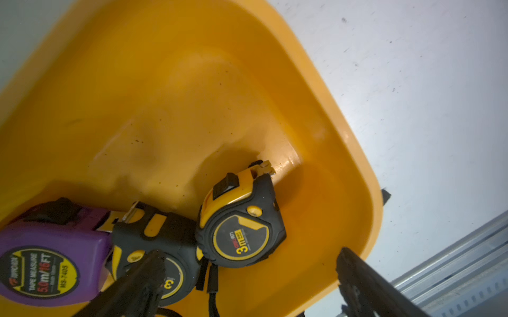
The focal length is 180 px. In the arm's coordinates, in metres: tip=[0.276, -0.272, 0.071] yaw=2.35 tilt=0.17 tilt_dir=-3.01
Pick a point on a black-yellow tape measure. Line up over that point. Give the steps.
Black-yellow tape measure: at (240, 231)
Going straight down, the gripper lands at: (247, 225)
Error right in the picture ≈ -0.004 m
Error up in the picture ≈ -0.006 m
Picture right, in the arm's axes = (cos(yaw), sin(yaw)) = (cos(2.35), sin(2.35)) = (-0.703, 0.711)
Picture up, in the arm's axes = (-sin(yaw), cos(yaw)) = (-0.711, -0.703)
Move = error right · picture right + error up · picture up = -0.004 · (-0.703, 0.711) + (-0.006) · (-0.711, -0.703) = (0.007, 0.001) m
New position = tip + move = (0.276, -0.272) + (0.007, 0.001) = (0.283, -0.271) m
Length of the move = √(0.007² + 0.001²) = 0.007 m
Lined up already (within 0.02 m)? 0.007 < 0.02, so yes
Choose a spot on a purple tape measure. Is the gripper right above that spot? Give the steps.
Purple tape measure: at (55, 245)
Going straight down, the gripper lands at: (247, 225)
Error right in the picture ≈ -0.120 m
Error up in the picture ≈ -0.006 m
Picture right, in the arm's axes = (cos(yaw), sin(yaw)) = (cos(2.35), sin(2.35)) = (-0.703, 0.711)
Picture up, in the arm's axes = (-sin(yaw), cos(yaw)) = (-0.711, -0.703)
Move = error right · picture right + error up · picture up = -0.120 · (-0.703, 0.711) + (-0.006) · (-0.711, -0.703) = (0.089, -0.081) m
New position = tip + move = (0.276, -0.272) + (0.089, -0.081) = (0.365, -0.353) m
Length of the move = √(0.089² + (-0.081)²) = 0.120 m
Lined up (within 0.02 m)? 0.120 ≥ 0.02, so no
